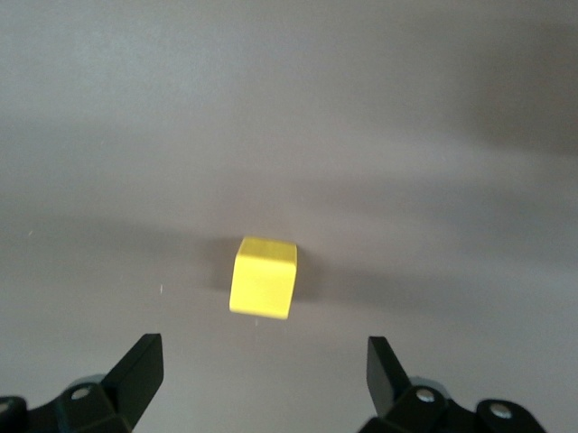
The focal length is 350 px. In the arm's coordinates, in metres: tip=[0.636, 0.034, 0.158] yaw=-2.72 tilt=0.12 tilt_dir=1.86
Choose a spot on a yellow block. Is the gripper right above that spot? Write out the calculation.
Yellow block: at (264, 277)
Where the gripper would land: (279, 252)
Error right in the picture ≈ -0.011 m
Error up in the picture ≈ -0.016 m
Picture right, in the arm's axes = (cos(yaw), sin(yaw)) = (cos(-2.72), sin(-2.72)) = (-0.912, -0.409)
Picture up, in the arm's axes = (-sin(yaw), cos(yaw)) = (0.409, -0.912)
Move = error right × picture right + error up × picture up = -0.011 × (-0.912, -0.409) + (-0.016) × (0.409, -0.912) = (0.003, 0.019) m
New position = tip + move = (0.636, 0.034) + (0.003, 0.019) = (0.639, 0.053) m
Distance to move = √(0.003² + 0.019²) = 0.019 m
Lined up (within 0.02 m)? 0.019 < 0.02, so yes
